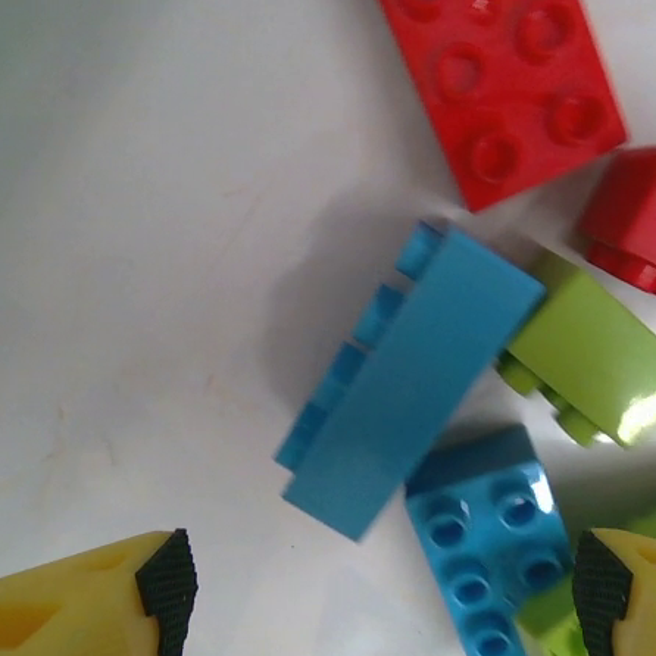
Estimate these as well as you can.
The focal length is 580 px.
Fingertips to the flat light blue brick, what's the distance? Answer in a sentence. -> The distance separating the flat light blue brick from the fingertips is 47 millimetres.
